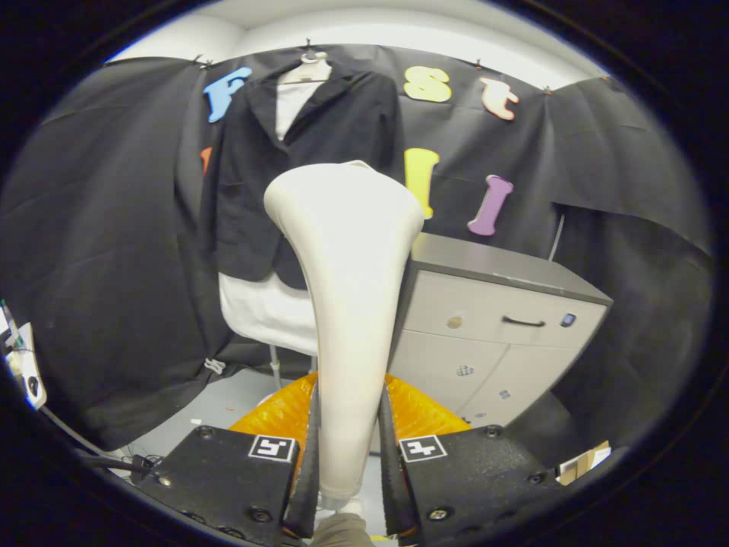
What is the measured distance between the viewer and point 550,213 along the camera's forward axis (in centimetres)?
80.3

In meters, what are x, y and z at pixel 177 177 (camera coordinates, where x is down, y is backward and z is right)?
(-0.497, -0.755, -0.822)

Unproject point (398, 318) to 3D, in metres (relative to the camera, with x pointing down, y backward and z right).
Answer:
(0.103, -0.477, 0.068)

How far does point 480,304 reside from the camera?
435 millimetres

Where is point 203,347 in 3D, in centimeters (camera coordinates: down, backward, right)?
(50.1, -114.9, -94.2)

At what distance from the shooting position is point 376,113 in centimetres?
40.5

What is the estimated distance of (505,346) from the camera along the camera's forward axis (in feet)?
1.51

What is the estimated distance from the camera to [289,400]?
9.9cm

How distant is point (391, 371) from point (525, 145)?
1.12 m

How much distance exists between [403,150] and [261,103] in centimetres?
35.7

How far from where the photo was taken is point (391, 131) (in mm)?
435

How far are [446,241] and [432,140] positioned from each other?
49.6 cm

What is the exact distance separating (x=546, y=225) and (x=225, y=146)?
3.922ft

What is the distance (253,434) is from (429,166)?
3.189ft

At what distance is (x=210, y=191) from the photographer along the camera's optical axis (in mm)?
470

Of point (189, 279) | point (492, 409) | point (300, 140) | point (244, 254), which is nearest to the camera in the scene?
point (300, 140)

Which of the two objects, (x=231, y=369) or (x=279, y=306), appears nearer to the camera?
(x=279, y=306)

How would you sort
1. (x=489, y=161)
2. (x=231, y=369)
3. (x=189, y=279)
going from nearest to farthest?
(x=489, y=161), (x=189, y=279), (x=231, y=369)

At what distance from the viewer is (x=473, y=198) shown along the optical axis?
872 millimetres

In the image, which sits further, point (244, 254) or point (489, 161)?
point (489, 161)

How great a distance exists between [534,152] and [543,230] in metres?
0.41

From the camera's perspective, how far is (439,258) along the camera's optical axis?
0.47 meters

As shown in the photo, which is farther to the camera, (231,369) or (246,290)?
(231,369)
